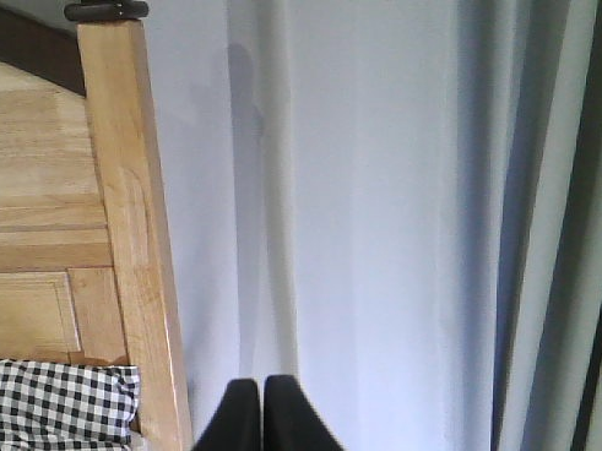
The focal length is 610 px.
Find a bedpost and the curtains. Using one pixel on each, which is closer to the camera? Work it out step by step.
Bedpost: pixel (142, 245), depth: about 75.8 cm
Curtains: pixel (394, 245), depth: about 85.1 cm
Depths: 75.8 < 85.1
Closer: bedpost
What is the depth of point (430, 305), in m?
0.862
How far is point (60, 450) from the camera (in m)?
0.756
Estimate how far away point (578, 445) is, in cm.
105.4
